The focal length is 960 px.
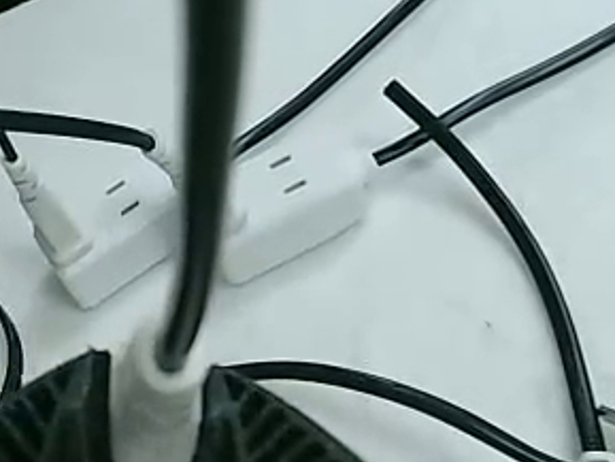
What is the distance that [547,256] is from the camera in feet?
0.887

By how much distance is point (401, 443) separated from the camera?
0.249 meters

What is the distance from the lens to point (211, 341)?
28.3 centimetres

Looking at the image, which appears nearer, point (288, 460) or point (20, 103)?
point (288, 460)

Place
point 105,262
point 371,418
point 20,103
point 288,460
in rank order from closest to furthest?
point 288,460
point 371,418
point 105,262
point 20,103

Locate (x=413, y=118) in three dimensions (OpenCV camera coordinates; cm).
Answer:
(3.1, -3.3, 29.6)

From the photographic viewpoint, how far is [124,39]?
1.248 ft

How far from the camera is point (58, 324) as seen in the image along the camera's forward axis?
302mm

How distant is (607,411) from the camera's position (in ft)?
0.787

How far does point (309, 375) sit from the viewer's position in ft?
0.845

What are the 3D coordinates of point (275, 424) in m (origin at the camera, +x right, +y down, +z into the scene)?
(-0.004, 0.023, 0.116)

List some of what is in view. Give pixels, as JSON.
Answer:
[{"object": "shiny black cord", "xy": [203, 1]}]

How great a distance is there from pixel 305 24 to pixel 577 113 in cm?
10.6

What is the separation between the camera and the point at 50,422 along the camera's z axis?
112 mm

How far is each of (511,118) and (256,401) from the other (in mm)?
201

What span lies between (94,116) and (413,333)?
6.21 inches

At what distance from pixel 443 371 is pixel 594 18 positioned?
0.130m

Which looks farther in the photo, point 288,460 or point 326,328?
point 326,328
